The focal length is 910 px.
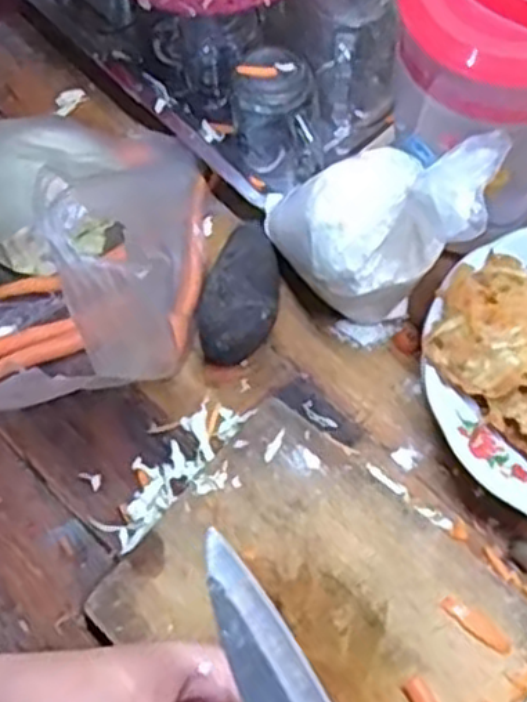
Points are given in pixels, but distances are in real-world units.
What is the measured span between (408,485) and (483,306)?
0.421 ft

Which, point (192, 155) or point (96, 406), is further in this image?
point (192, 155)

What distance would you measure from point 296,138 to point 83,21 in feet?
0.83

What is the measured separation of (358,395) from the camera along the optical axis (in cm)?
64.6

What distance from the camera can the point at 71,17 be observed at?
807mm

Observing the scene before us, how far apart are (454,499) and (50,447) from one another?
27.1 cm

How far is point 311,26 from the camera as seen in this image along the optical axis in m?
0.67

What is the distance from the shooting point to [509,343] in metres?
0.58

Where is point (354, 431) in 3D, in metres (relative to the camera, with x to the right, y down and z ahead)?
(0.062, 0.054, 0.629)

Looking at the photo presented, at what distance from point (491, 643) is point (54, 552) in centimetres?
27.3

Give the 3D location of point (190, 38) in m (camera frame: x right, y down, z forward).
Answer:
(-0.059, -0.248, 0.699)

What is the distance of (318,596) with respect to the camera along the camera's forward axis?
0.58 metres

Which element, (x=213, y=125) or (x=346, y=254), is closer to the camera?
(x=346, y=254)

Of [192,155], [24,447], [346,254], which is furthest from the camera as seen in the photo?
[192,155]

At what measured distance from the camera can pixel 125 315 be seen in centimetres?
58.6

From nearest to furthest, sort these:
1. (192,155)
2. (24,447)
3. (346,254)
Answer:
(346,254) < (24,447) < (192,155)

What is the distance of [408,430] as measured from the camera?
0.63m

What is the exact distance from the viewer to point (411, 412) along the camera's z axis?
0.64 meters

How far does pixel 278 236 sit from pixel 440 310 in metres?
0.13

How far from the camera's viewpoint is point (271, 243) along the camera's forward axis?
0.66m

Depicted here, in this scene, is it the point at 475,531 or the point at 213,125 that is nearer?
the point at 475,531

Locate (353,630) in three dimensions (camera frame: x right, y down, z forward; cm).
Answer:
(5.4, 16.5, 56.9)

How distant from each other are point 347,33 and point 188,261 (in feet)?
0.67
